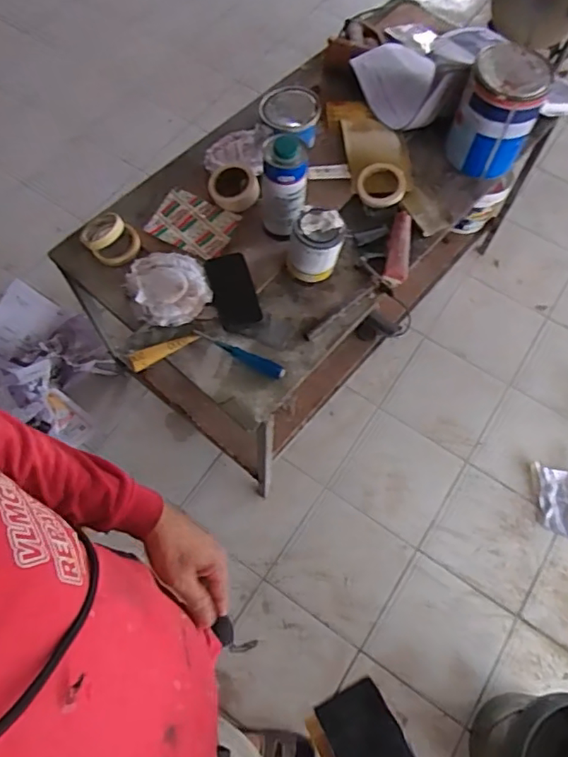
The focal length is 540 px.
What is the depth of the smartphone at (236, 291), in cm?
109.4
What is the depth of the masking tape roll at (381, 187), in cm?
119.6
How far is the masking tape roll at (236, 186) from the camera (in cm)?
116.5
